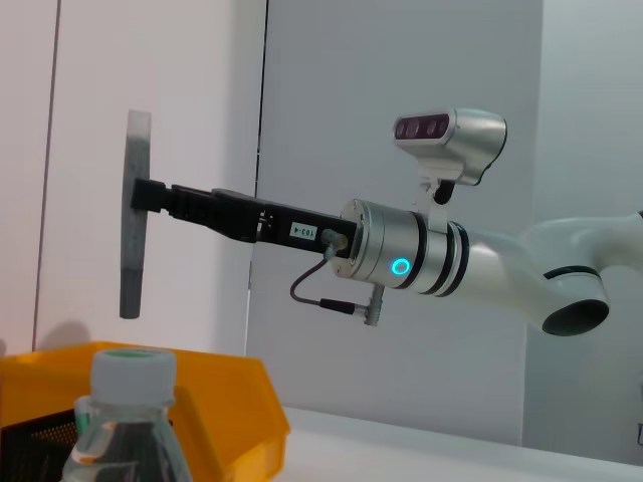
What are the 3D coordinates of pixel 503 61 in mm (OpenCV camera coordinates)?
(263, -252, 854)

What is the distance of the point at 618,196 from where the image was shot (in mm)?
2393

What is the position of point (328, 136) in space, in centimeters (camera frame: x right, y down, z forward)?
(2.1, -16.3, 92.6)

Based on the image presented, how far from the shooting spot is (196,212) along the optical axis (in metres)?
0.45

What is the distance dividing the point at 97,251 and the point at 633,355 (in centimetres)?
228.1

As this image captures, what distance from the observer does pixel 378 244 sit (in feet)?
1.56

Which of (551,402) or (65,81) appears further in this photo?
(551,402)

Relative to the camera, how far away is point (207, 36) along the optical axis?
0.81 meters

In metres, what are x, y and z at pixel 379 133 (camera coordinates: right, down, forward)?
(0.096, -0.162, 0.900)

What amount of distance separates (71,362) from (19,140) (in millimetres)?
212

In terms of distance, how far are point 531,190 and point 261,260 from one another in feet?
1.34

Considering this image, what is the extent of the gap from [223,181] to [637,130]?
81.58 inches

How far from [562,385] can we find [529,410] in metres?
0.16

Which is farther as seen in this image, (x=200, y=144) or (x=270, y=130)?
(x=270, y=130)

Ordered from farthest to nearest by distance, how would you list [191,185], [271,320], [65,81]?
[271,320], [191,185], [65,81]

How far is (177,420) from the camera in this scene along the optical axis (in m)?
0.46

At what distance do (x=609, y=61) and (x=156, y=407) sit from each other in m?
2.62

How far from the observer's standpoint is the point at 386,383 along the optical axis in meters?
0.88

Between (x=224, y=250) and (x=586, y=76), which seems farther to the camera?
(x=586, y=76)

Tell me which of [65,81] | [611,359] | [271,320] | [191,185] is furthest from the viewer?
[611,359]

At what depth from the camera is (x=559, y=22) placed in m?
2.49

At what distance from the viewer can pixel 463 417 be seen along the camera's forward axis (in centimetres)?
84.5

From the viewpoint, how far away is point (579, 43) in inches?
96.77
